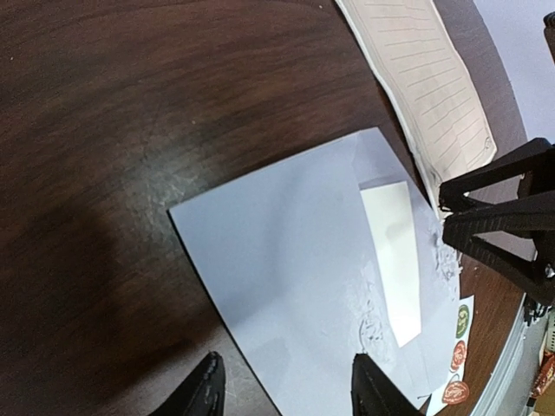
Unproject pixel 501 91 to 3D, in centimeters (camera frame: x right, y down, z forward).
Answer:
(35.7, -20.7, 36.0)

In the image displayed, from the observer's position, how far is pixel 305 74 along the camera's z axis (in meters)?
0.145

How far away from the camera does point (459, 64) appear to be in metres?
0.260

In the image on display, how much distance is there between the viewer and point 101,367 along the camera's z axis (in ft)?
0.288

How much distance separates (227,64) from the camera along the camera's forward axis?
0.398 ft

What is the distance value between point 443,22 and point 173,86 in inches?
13.05

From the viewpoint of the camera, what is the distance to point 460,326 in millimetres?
227

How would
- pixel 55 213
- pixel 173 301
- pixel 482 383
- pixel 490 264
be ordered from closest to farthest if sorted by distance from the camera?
pixel 55 213 < pixel 173 301 < pixel 490 264 < pixel 482 383

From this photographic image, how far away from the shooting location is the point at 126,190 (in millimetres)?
98

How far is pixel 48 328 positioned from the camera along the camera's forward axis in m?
0.079

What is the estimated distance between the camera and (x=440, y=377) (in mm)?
207

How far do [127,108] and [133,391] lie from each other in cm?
11.3

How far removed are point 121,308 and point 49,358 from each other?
1.50 inches

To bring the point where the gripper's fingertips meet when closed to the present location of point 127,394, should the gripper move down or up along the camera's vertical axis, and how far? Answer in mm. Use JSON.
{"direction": "down", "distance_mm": 19}

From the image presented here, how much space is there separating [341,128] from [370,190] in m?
0.038

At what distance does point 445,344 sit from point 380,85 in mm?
211

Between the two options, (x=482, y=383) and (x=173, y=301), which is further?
(x=482, y=383)

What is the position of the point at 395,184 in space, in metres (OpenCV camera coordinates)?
(0.068, -0.020, 0.171)

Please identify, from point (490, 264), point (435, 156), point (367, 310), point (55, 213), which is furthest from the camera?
point (435, 156)

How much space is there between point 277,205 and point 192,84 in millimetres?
66

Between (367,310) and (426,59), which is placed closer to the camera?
(367,310)

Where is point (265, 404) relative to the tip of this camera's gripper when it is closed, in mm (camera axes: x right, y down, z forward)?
(-11, 39, 30)

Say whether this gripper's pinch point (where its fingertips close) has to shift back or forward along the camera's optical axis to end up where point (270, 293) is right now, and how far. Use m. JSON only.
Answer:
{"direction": "forward", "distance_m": 0.034}

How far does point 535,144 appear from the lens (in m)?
0.126

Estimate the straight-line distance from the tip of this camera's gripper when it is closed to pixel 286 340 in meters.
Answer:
0.037

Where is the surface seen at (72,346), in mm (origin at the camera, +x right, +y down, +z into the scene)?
(-80, 49, 83)

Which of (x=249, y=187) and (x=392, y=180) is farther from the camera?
(x=392, y=180)
